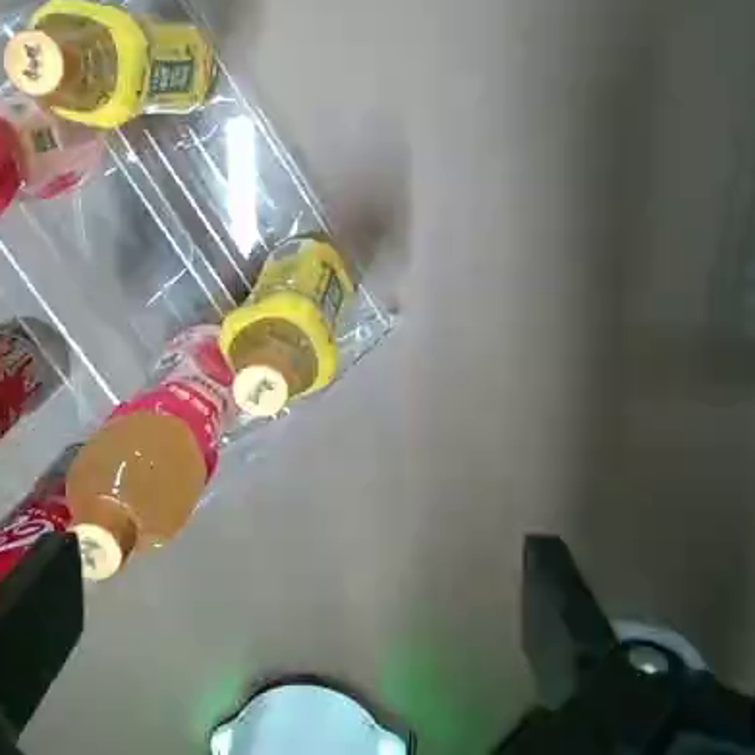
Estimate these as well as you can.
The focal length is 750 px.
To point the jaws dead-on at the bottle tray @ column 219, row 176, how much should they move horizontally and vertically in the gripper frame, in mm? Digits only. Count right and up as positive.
-97, 93

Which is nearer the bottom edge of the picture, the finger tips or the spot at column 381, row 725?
the spot at column 381, row 725

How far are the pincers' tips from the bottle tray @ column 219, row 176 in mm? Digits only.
450

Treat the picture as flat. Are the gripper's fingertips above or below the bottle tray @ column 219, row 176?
below

